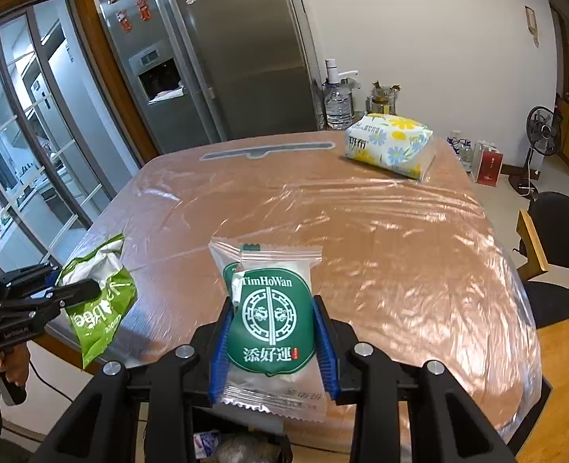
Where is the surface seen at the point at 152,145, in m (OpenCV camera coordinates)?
(-0.783, -0.528, 1.263)

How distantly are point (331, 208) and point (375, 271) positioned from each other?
9.9cm

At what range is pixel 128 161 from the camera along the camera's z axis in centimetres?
130.0

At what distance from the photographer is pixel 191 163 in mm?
471

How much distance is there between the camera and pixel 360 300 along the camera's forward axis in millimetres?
198

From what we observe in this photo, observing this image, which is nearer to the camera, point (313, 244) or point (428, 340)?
point (428, 340)

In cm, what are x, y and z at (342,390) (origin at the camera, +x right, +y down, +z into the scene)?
(1.8, 4.6, 6.0)

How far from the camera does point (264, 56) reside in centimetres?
80.7

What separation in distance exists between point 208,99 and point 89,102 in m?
0.867

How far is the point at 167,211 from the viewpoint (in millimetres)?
363

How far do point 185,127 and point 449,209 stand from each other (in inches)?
47.20

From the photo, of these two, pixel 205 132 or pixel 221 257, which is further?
pixel 205 132

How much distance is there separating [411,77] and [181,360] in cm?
181.7

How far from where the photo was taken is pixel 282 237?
10.59 inches

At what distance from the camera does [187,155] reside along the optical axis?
0.514 meters

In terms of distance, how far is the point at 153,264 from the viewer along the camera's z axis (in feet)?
0.935

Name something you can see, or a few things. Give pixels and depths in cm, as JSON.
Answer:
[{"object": "steel fridge", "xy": [223, 57], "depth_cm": 81.4}, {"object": "dark green TimHoWan label", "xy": [270, 321], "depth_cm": 9.1}]

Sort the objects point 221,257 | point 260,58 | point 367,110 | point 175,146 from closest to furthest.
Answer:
point 221,257, point 260,58, point 175,146, point 367,110
